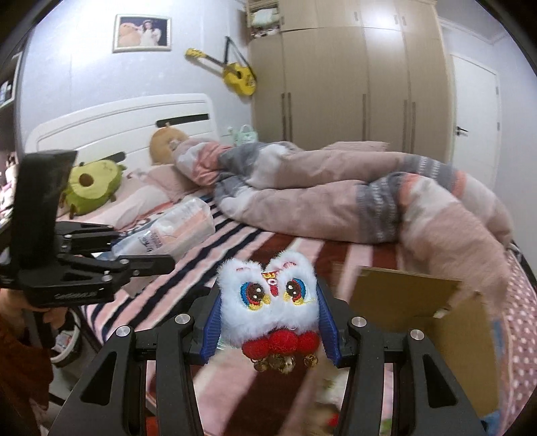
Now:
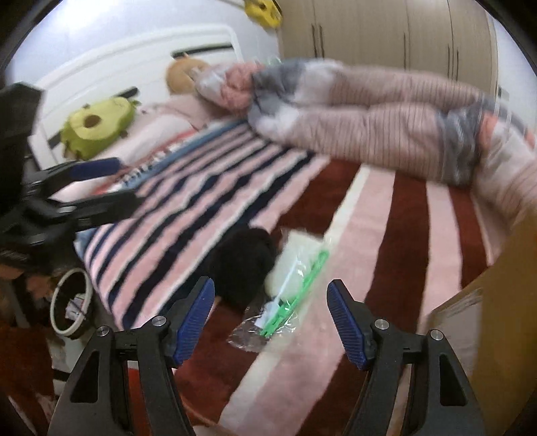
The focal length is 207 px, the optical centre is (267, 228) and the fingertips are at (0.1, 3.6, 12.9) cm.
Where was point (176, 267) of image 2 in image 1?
[155, 311]
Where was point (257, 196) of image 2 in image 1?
[212, 265]
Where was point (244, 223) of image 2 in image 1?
[202, 284]
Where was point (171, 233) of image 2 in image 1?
[152, 288]
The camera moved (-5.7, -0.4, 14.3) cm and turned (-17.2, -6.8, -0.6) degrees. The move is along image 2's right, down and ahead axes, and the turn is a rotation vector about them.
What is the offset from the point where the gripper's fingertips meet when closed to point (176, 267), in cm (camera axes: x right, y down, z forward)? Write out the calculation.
Same point in image 1: (155, 311)
Lens distortion: too large to triangulate
Depth by eye: about 28.0 cm
Right of the camera: about -13.4 cm
Down from the camera: about 5.7 cm
Offset = (right, down, depth) - fingertips = (-13.4, 5.7, 28.0) - (0.1, 3.6, 12.9) = (-13.5, 2.1, 15.1) cm
Is that point where the fingertips would close? no
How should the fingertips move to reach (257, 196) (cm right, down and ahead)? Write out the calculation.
Same point in image 1: (212, 265)
Lens distortion: too large to triangulate
Depth by eye: about 36.4 cm
Right of the camera: about -1.8 cm
Down from the camera: about -5.8 cm
Offset = (right, down, depth) - fingertips = (-1.8, -5.8, 36.4) - (0.1, 3.6, 12.9) = (-1.9, -9.4, 23.5) cm
Is that point where the fingertips would close? no
